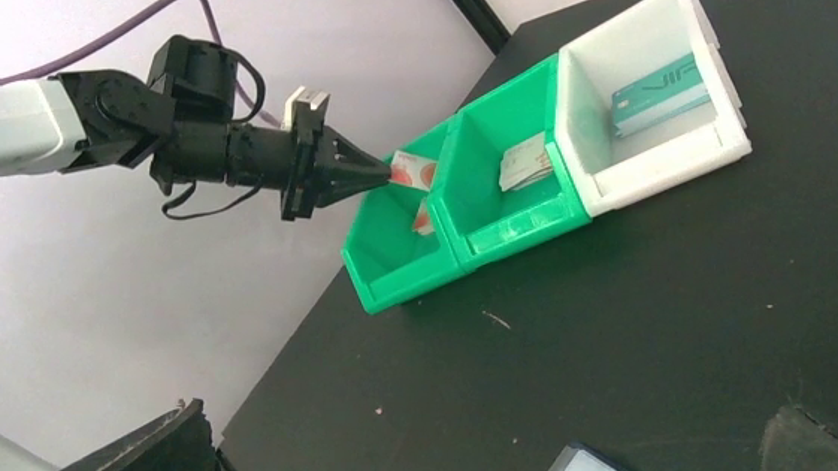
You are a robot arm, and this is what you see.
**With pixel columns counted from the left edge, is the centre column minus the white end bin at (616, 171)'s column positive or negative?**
Negative.

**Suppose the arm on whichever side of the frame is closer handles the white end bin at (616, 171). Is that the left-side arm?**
No.

